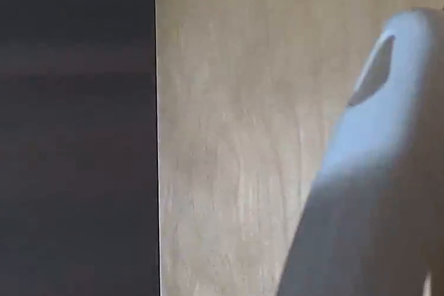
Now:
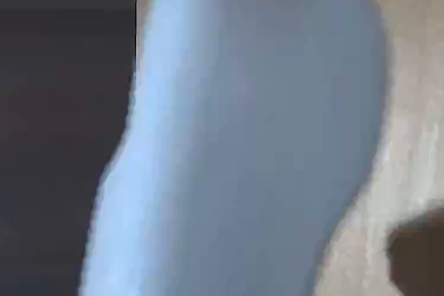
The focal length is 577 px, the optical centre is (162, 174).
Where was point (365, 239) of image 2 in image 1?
hidden
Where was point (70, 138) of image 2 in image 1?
[101, 195]
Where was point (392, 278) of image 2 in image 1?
hidden
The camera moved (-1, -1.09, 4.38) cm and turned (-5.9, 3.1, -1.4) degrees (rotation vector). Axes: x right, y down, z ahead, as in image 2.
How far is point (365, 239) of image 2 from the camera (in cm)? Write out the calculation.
Match in image 1: hidden, so can't triangulate
Depth by eye ≈ 14.0 cm
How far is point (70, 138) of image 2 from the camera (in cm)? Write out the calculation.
Match in image 1: (101, 195)
Lens distortion: small
Without the rotation = (101, 195) rotated by (5.9, -3.1, 1.4) degrees = (69, 134)
Parallax in y = 134 - 138 = -4 px, too small to triangulate
Depth by eye ≈ 104.8 cm
